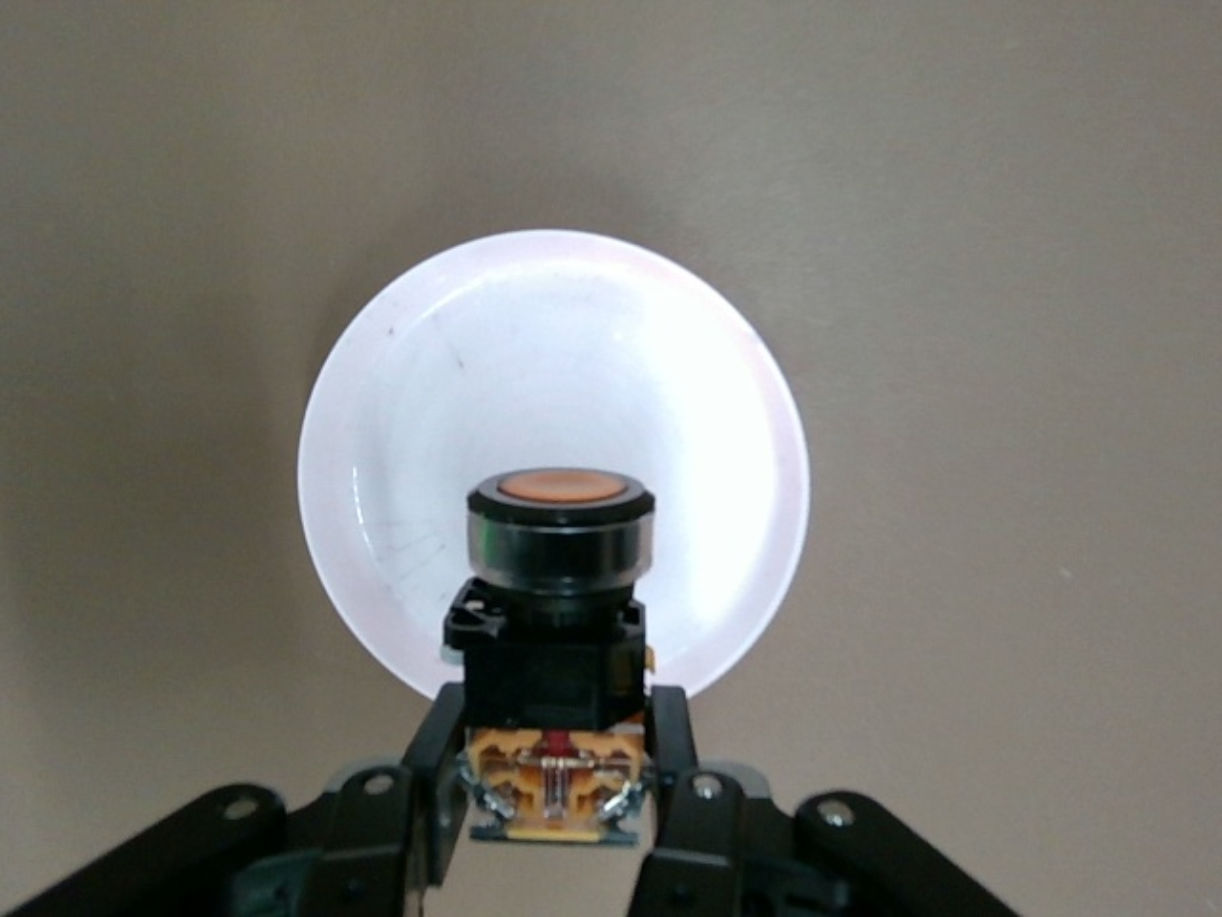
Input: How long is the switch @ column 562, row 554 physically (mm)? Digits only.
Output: 68
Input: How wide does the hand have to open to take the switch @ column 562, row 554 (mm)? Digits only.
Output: 36
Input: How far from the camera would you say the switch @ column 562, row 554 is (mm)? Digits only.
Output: 123
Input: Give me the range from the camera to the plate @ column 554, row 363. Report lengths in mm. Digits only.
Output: 271
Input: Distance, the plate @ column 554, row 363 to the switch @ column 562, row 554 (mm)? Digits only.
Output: 157
